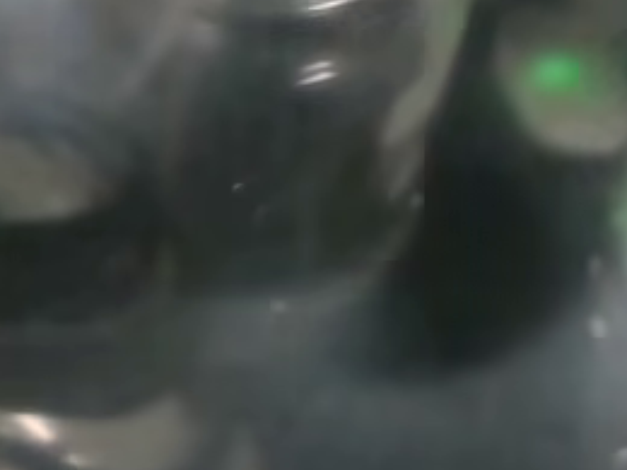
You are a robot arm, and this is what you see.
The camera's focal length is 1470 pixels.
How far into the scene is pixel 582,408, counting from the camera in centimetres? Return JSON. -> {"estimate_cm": 14.8}
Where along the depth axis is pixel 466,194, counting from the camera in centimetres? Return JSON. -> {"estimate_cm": 15.6}
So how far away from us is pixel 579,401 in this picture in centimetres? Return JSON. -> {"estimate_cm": 14.8}
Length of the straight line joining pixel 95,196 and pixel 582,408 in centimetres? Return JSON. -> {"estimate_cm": 5.4}
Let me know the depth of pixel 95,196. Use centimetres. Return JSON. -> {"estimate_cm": 15.3}
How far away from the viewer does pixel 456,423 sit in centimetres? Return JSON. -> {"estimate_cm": 14.6}
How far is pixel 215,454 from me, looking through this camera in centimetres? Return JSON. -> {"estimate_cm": 14.3}
